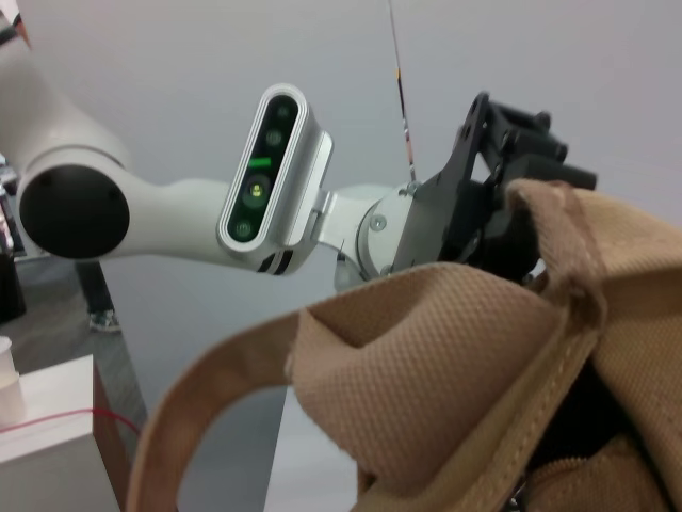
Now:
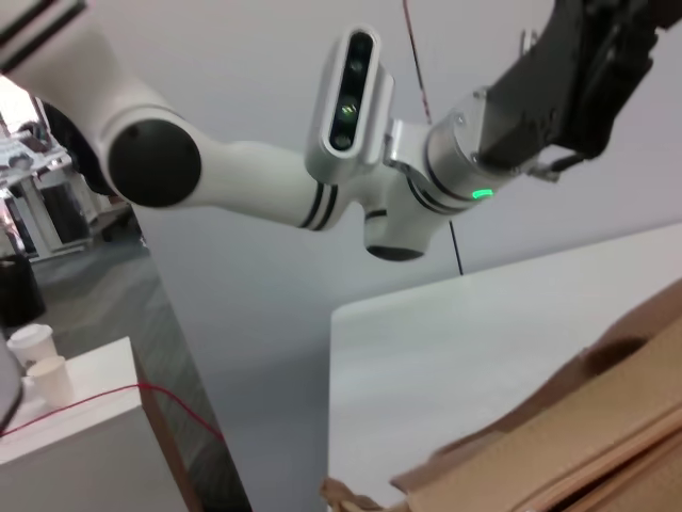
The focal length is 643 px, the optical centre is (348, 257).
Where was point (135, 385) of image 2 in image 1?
[90, 410]
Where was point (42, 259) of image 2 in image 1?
[30, 259]
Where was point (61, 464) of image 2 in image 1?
[1, 488]
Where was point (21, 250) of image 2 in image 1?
[9, 248]
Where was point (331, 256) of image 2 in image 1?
[296, 304]
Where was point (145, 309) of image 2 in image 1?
hidden
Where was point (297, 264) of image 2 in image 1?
[259, 308]
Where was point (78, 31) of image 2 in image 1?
[7, 58]
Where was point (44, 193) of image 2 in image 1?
hidden
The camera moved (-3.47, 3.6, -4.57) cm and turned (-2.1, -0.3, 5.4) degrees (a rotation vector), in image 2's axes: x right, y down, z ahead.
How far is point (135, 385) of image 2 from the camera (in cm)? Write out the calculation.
In image 1: (90, 410)
Lens distortion: small
Corrected for the turn = (90, 410) rotated by (2.1, 0.3, -5.4) degrees = (110, 408)
Parallax in x = 110 - 135 = -25 px
Pixels from centre = 110 - 348 = -238 px
Depth = (focal length * move right - pixels from centre * move ahead) / parallax = (643 * (-3.47) - (-238) * (-4.57)) / (-25) = (-2231.21 - 1087.66) / (-25) = -3318.87 / (-25) = 132.8 cm
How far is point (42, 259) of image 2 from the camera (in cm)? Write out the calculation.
In image 1: (30, 259)
Lens distortion: small
Corrected for the turn = (30, 259) rotated by (2.1, 0.3, -5.4) degrees = (35, 265)
Parallax in x = 35 - 42 = -7 px, too small to triangulate
Depth by eye ~ 469.8 cm
